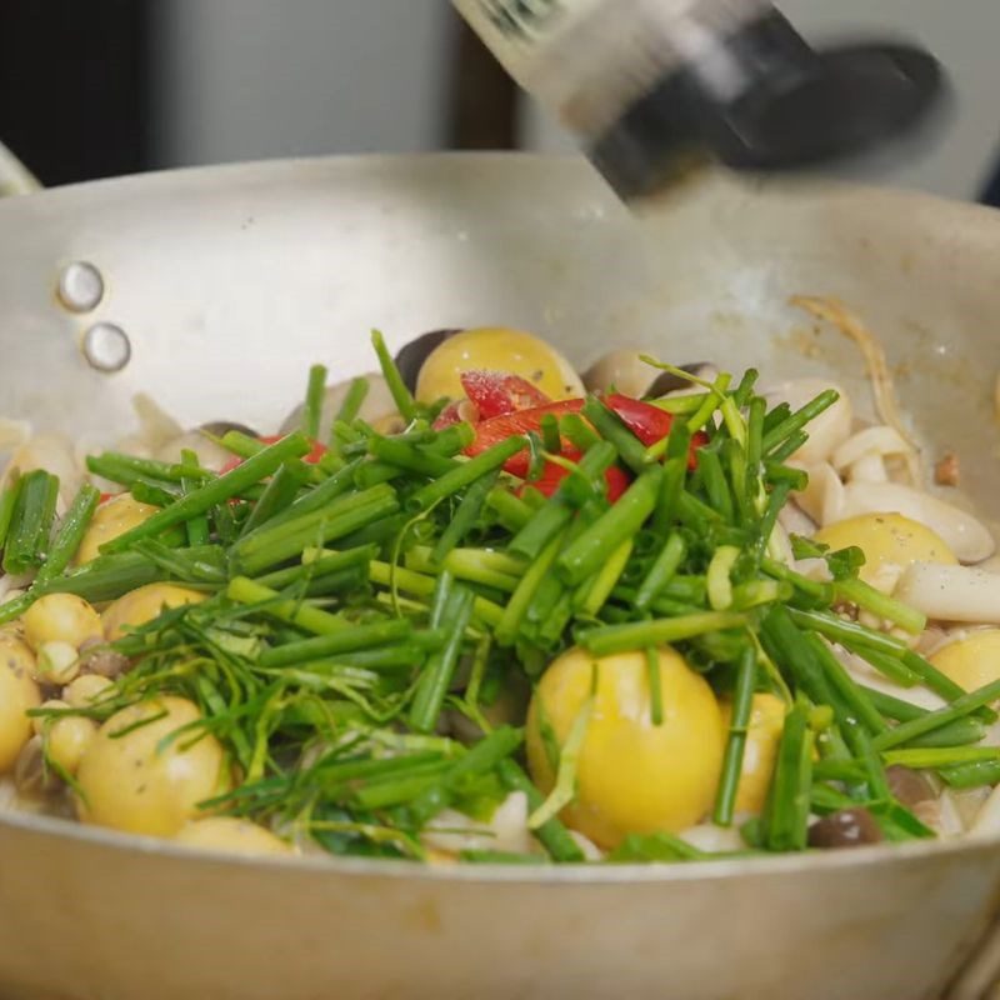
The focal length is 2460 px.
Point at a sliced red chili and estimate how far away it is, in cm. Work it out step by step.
Location: (518, 426)
Endpoints: (469, 455), (580, 399)
Size in pixels = sqrt((580 - 469)^2 + (455 - 399)^2) = 124 px
True size: about 2.4 cm
Depth = focal length * true size / size in pixels = 2460 * 2.4 / 124 = 47.6 cm
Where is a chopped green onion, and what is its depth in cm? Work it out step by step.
Location: (214, 491)
Endpoints: (104, 551), (306, 441)
Size in pixels = sqrt((306 - 104)^2 + (551 - 441)^2) = 230 px
True size: about 4.3 cm
Depth = focal length * true size / size in pixels = 2460 * 4.3 / 230 = 46.0 cm
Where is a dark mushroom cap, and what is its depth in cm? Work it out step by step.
Location: (845, 830)
Endpoints: (809, 835), (878, 825)
Size in pixels = sqrt((878 - 809)^2 + (835 - 825)^2) = 70 px
True size: about 1.1 cm
Depth = focal length * true size / size in pixels = 2460 * 1.1 / 70 = 38.7 cm
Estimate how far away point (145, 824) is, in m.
0.405
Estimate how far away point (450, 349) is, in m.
0.552
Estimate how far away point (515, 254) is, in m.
0.597
